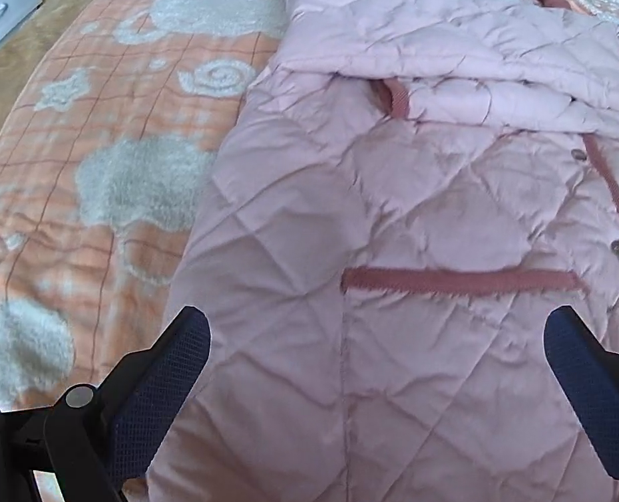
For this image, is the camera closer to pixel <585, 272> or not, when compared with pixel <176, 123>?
Yes

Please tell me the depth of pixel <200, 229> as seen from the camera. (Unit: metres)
About 0.233 metres

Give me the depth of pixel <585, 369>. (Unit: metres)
About 0.077 metres

